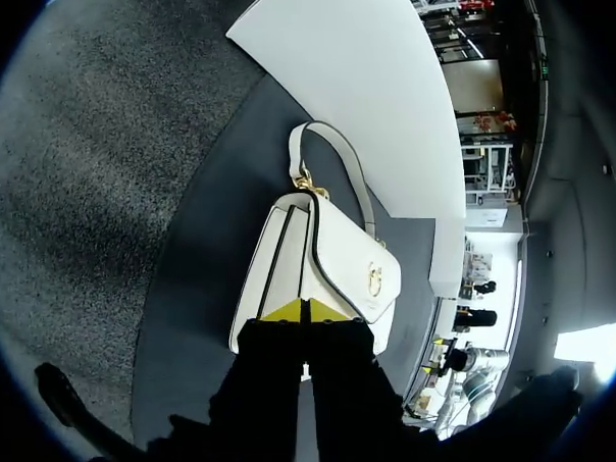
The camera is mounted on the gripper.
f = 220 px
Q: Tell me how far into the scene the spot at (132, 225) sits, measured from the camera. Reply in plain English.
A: The spot at (132, 225) appears at a camera distance of 101 millimeters.
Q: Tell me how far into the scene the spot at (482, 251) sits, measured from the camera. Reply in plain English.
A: The spot at (482, 251) appears at a camera distance of 4123 millimeters.
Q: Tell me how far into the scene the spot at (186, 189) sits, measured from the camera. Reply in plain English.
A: The spot at (186, 189) appears at a camera distance of 128 millimeters.
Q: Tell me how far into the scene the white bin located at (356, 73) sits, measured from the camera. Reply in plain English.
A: The white bin located at (356, 73) appears at a camera distance of 141 millimeters.
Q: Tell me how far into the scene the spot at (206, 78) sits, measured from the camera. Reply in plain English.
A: The spot at (206, 78) appears at a camera distance of 126 millimeters.
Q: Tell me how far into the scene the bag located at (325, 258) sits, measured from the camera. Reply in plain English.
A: The bag located at (325, 258) appears at a camera distance of 140 millimeters.
